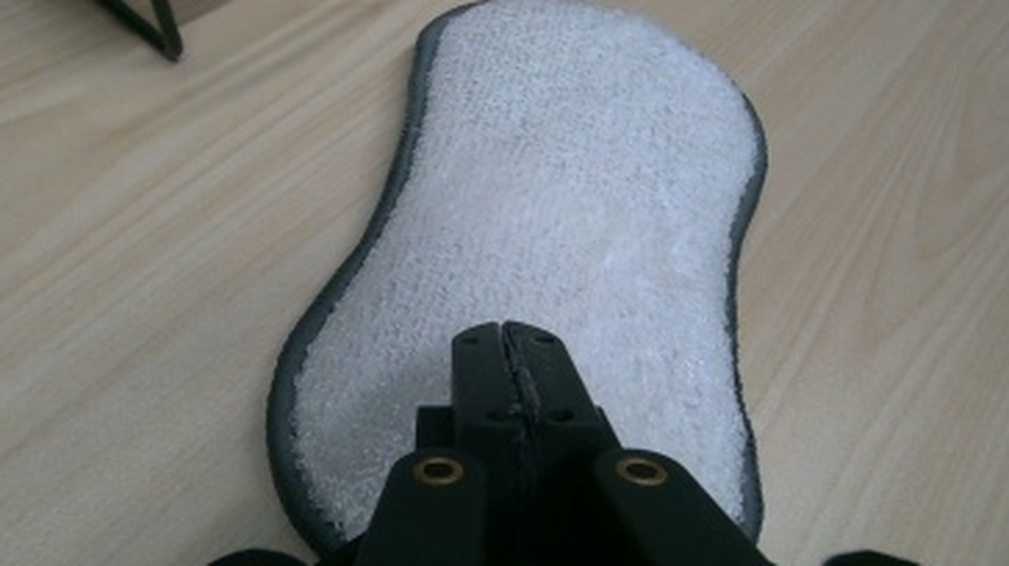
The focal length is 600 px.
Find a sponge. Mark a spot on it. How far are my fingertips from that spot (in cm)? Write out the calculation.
Where the fingertips would meet: pixel (500, 373), depth ≈ 11.4 cm
Sponge: pixel (564, 209), depth ≈ 15.1 cm
Ahead = object depth - fingertip depth = 15.1 - 11.4 = 3.7 cm
Right of the fingertips ≈ 1.9 cm
Down from the fingertips ≈ -3.9 cm
Total distance = sqrt(ahead^2 + right^2 + down^2) = sqrt(3.7^2 + 1.9^2 + (-3.9)^2) = 5.7 cm
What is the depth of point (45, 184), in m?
0.139
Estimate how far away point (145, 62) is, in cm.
15.8
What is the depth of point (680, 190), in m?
0.160
